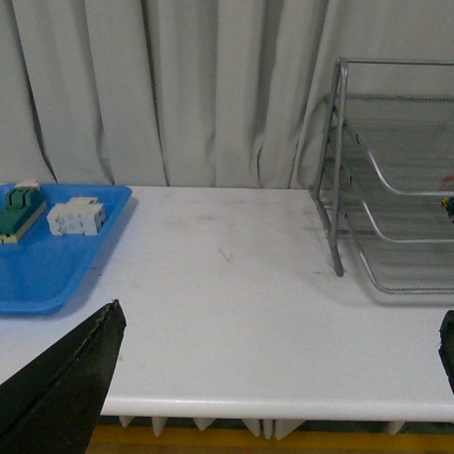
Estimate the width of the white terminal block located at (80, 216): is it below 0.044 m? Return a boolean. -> False
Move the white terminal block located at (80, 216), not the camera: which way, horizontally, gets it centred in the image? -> right
